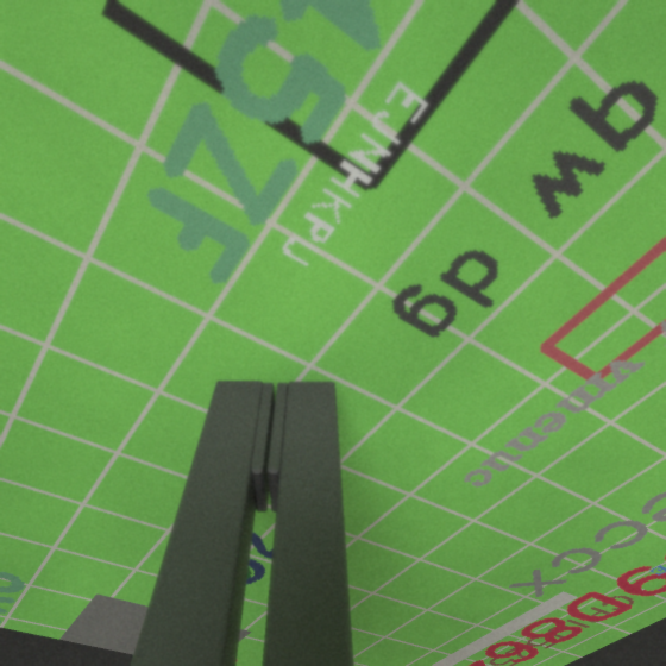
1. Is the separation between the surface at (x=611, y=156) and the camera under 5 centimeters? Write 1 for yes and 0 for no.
0
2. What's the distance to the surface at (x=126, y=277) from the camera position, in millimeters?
Looks like 90 millimeters.
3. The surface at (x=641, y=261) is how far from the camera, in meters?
About 0.093 meters.
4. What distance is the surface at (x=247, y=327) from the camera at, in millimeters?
Estimated at 97 millimeters.
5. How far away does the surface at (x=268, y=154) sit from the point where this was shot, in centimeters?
7.8 centimeters, roughly.
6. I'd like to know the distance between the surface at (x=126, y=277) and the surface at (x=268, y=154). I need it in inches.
That's roughly 1.3 inches.
